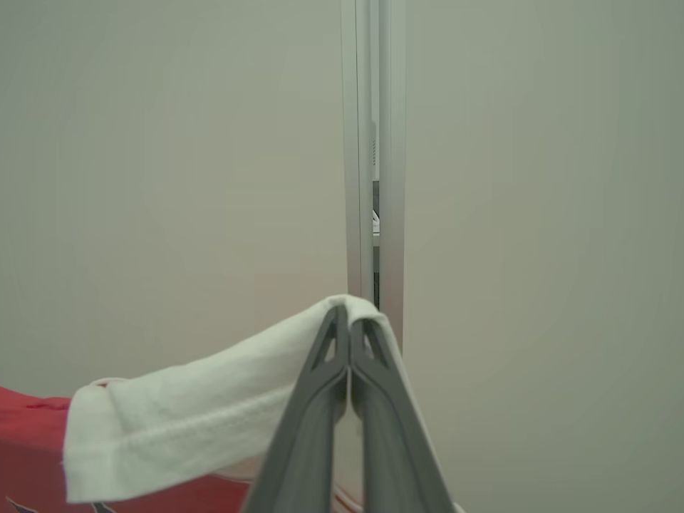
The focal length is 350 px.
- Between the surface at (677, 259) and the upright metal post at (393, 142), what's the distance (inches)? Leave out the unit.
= 13.7
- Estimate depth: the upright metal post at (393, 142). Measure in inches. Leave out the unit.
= 16.5
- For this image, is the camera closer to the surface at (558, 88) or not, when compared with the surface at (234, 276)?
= Yes.
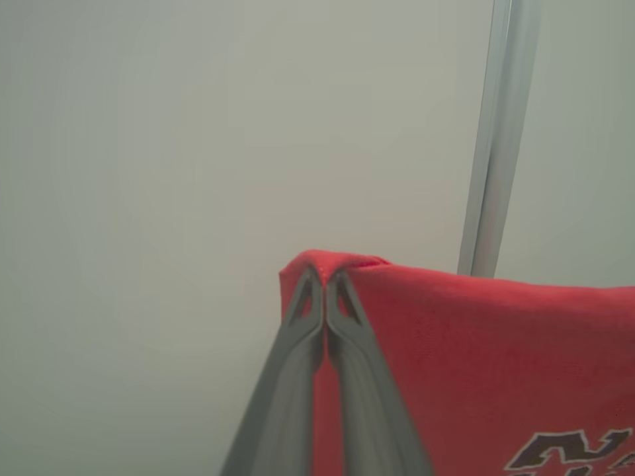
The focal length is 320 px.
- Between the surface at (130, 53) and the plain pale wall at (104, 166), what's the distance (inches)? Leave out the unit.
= 4.8
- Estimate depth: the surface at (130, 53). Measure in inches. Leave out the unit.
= 13.5
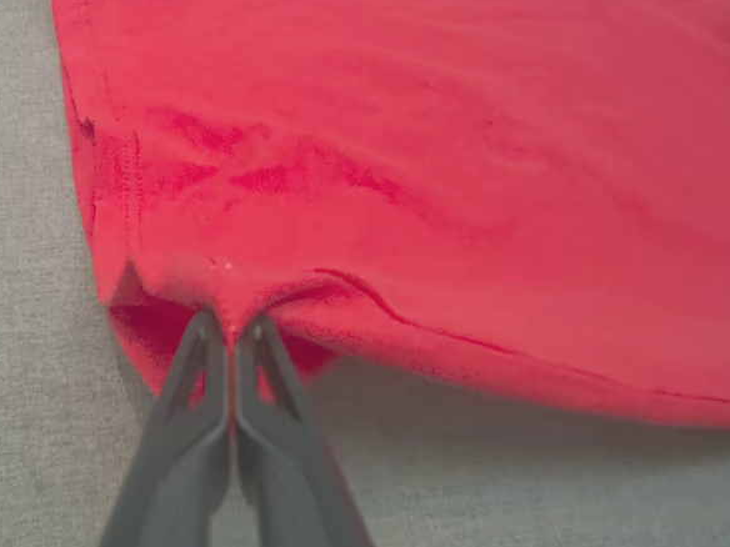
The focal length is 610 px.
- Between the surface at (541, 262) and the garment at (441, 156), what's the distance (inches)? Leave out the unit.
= 2.4
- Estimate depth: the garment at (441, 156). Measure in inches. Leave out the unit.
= 11.0
